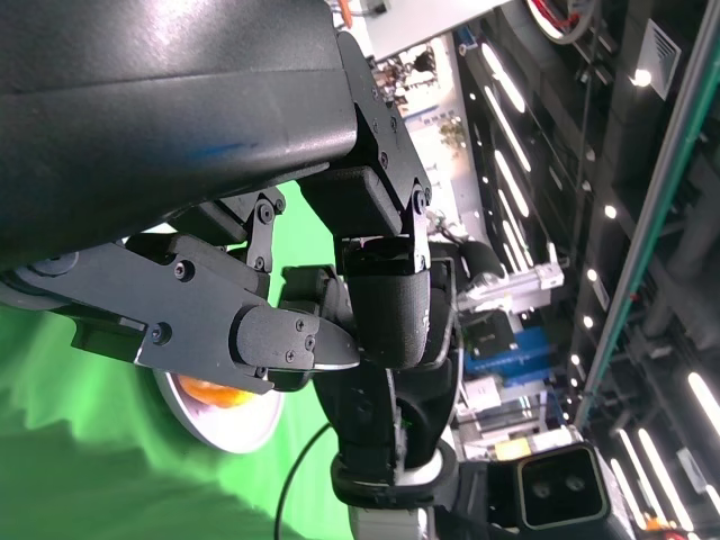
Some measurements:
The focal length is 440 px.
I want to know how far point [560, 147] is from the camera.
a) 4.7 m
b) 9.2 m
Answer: a
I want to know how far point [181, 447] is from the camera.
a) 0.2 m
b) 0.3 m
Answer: b
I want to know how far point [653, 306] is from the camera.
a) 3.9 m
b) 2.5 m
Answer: a
